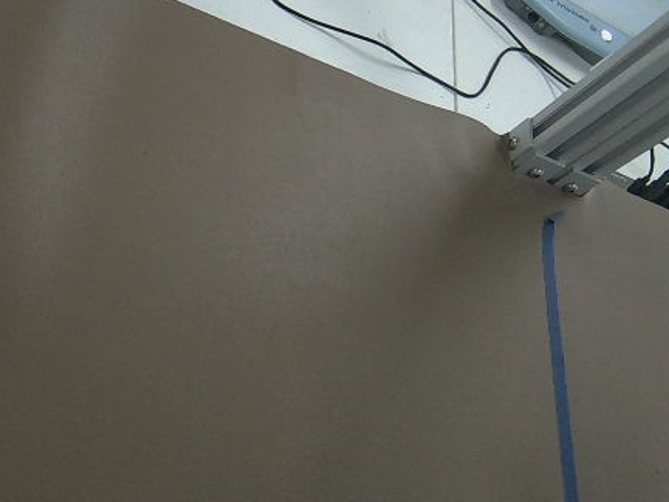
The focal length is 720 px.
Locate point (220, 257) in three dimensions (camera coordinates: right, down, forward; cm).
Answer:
(-5.9, 0.4, 37.1)

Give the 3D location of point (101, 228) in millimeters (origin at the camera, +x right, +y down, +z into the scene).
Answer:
(-114, -11, 344)

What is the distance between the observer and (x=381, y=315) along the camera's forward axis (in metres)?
0.406

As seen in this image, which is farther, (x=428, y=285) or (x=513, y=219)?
(x=513, y=219)

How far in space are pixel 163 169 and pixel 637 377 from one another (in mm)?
332

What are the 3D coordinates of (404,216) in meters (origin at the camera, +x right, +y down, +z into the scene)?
(0.043, -0.022, 0.447)

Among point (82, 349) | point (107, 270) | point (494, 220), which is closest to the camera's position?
point (82, 349)

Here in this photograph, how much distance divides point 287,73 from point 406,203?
4.36 inches

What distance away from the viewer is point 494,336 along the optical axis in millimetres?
441

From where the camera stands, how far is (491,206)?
1.603ft

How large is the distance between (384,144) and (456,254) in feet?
0.273

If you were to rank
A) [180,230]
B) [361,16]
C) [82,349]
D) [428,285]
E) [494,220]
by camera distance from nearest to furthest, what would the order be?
[82,349] → [180,230] → [428,285] → [494,220] → [361,16]

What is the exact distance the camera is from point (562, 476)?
1.383 ft

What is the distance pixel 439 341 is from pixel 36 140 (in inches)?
9.59

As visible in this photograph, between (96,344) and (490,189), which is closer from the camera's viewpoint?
(96,344)

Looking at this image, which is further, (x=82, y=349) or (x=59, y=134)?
(x=59, y=134)

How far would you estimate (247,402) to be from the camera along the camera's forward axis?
1.131 feet

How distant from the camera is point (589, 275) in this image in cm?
50.9

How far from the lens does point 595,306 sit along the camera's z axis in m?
0.499

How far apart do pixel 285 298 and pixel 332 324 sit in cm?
2.9

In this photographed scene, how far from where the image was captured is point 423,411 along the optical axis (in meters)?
0.393

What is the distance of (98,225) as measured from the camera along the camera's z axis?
0.344m

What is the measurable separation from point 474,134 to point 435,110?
3.3 centimetres
